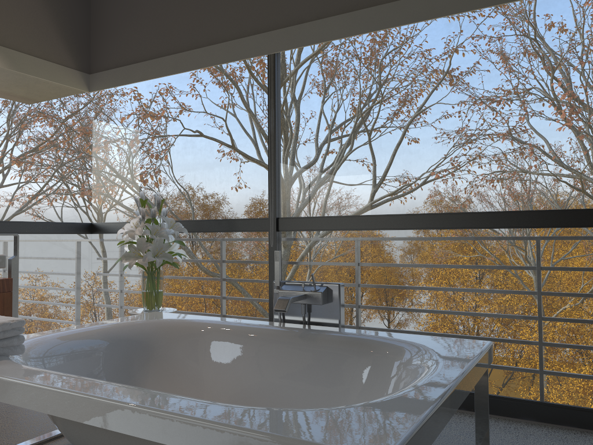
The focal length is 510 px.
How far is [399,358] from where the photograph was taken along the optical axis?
2.11 metres

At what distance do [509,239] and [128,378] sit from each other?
4521 mm

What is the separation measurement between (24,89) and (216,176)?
574cm

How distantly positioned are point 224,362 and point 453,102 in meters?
3.24

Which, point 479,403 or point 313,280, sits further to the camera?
point 313,280

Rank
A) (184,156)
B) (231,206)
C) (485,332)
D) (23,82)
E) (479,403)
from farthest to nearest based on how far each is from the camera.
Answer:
1. (485,332)
2. (23,82)
3. (184,156)
4. (231,206)
5. (479,403)

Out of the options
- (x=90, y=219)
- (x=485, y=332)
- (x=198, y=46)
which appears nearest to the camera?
(x=198, y=46)

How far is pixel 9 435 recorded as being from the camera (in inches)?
98.3

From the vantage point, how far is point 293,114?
5.40 metres

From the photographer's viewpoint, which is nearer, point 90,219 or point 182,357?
point 182,357

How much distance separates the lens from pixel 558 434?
2.46 metres

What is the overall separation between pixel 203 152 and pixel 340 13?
10.0 ft

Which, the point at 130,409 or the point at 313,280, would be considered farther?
the point at 313,280

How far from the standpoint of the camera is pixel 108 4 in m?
4.26

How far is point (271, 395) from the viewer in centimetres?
239

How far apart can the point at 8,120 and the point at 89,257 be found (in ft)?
61.6

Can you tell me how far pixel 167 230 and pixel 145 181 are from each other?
9.75 m

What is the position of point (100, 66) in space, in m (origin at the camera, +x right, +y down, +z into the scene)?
(-1.64, -1.25, 4.28)

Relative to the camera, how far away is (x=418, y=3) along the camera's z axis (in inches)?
116

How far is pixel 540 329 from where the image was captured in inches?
213

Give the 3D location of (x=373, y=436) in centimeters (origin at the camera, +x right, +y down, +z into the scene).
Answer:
(17, 49, 116)

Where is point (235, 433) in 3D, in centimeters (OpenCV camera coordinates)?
(-15, 51, 122)

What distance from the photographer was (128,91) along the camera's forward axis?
6858mm
